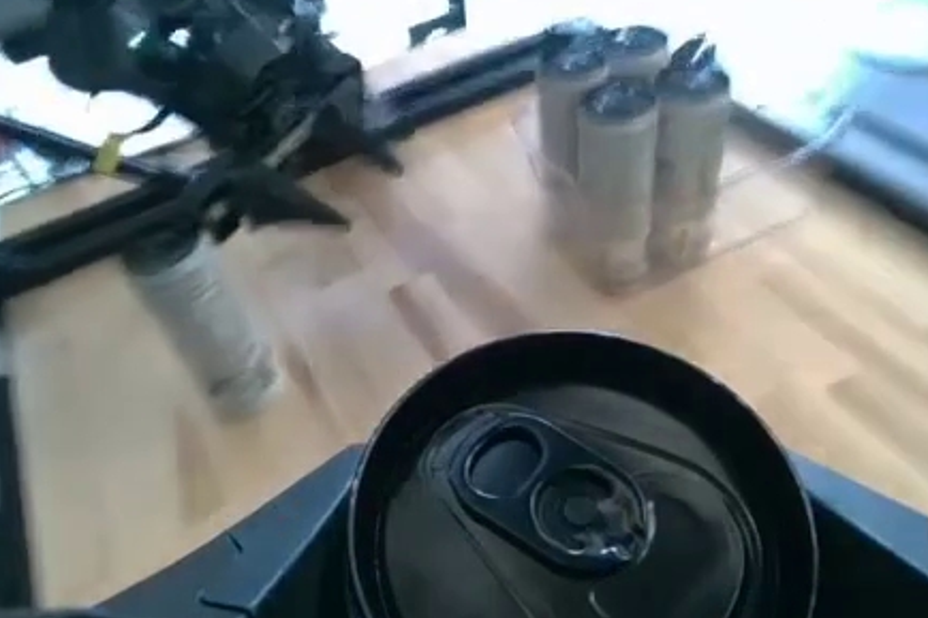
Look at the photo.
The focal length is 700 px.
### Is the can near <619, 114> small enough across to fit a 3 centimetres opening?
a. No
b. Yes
a

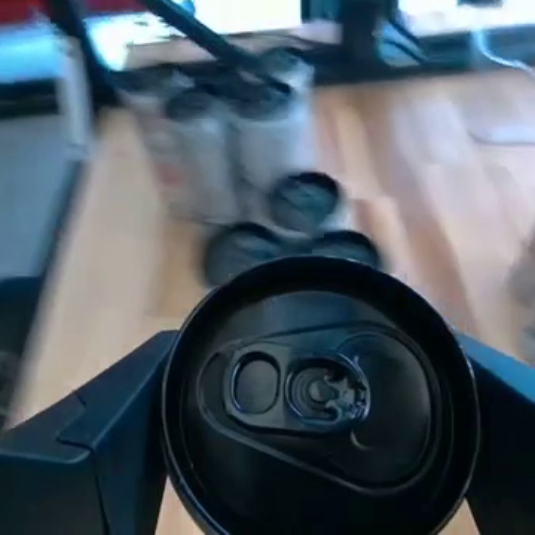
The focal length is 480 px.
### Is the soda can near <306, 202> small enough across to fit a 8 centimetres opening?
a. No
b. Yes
b

